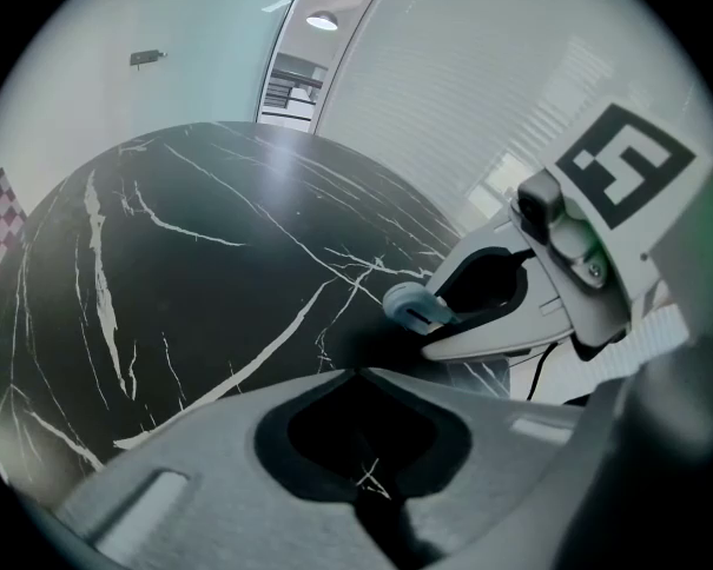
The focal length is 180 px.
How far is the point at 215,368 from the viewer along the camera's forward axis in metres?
0.080

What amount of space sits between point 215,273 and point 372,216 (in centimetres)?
20.5

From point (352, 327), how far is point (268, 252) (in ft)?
0.305

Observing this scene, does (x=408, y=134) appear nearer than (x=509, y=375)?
No

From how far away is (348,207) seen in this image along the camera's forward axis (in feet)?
0.754

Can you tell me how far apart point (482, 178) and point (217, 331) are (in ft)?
1.864

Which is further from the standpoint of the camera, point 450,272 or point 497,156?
point 497,156

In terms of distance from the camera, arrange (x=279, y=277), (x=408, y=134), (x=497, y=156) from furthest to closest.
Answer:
1. (x=408, y=134)
2. (x=497, y=156)
3. (x=279, y=277)

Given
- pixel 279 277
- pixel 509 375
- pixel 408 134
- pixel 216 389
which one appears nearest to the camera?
pixel 216 389

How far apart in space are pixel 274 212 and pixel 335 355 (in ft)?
0.499

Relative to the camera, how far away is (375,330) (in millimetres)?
137

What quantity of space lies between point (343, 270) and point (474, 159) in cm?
47.0

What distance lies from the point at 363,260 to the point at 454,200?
42.6 centimetres

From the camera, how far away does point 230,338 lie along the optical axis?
92mm

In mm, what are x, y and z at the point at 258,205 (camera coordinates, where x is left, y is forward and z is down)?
(104, 166, -85)

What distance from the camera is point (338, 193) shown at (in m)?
0.244

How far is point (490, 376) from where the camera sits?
157 millimetres

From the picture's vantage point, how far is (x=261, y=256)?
134mm

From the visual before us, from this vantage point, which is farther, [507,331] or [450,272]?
[450,272]

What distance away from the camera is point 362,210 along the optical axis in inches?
9.47

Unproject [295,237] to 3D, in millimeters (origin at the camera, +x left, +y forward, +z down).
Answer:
(58, 160, -45)

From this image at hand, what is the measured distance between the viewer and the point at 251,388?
0.271ft

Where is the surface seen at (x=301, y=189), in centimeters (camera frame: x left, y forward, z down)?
(7.4, 21.4, -12.8)
